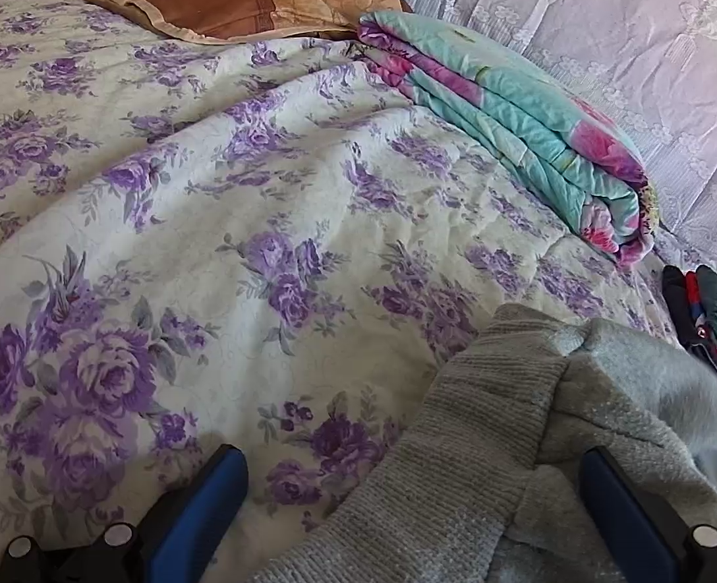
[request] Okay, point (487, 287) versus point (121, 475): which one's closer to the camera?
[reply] Point (121, 475)
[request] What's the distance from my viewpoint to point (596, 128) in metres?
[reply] 0.380m
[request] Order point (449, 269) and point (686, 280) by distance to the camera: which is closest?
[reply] Point (449, 269)
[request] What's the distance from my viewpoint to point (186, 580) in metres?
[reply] 0.063m
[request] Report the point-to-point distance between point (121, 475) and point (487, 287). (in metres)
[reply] 0.211m
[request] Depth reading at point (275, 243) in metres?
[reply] 0.157m
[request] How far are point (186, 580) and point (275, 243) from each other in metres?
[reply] 0.122m
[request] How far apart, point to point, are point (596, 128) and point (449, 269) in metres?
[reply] 0.322m
